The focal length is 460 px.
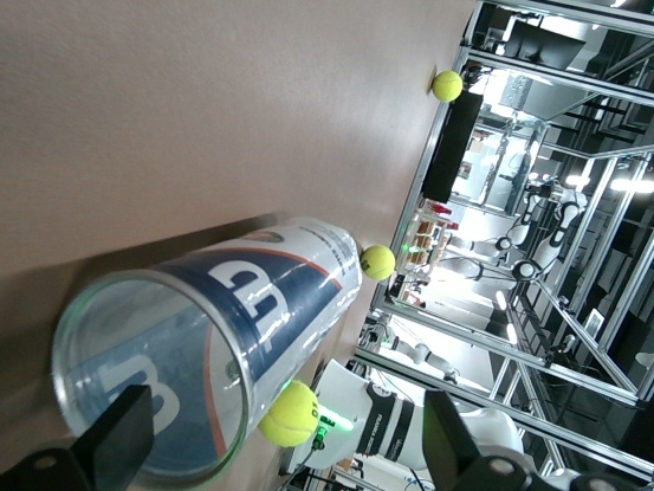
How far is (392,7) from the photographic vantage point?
44.4 cm

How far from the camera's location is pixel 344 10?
32.0cm

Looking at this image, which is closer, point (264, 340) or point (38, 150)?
point (38, 150)

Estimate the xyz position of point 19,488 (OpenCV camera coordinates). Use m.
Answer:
(-0.066, 0.052, 0.097)

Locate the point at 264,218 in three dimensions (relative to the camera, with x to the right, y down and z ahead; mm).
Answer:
(-42, -18, 306)

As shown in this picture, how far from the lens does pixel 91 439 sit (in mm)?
116

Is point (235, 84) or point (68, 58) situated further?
point (235, 84)

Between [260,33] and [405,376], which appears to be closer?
[260,33]

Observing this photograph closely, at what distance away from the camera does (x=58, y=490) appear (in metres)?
0.094

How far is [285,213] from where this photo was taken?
0.349 metres

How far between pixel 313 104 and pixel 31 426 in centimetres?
25.2

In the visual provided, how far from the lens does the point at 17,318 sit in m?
0.135

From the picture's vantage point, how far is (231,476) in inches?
18.54

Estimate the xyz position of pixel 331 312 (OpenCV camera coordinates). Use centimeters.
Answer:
(0.2, 3.5, 24.1)

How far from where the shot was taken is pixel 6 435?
0.147 meters

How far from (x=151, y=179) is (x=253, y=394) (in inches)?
3.54

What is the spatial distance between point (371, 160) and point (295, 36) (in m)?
0.379

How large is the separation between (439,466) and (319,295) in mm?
109

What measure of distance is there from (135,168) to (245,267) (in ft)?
0.185

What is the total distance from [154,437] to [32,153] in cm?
9.9

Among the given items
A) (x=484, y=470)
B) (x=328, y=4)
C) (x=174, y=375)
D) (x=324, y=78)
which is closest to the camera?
(x=484, y=470)

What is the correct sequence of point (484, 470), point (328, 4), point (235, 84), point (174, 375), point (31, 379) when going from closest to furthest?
point (484, 470), point (31, 379), point (174, 375), point (235, 84), point (328, 4)

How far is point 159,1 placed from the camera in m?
0.147
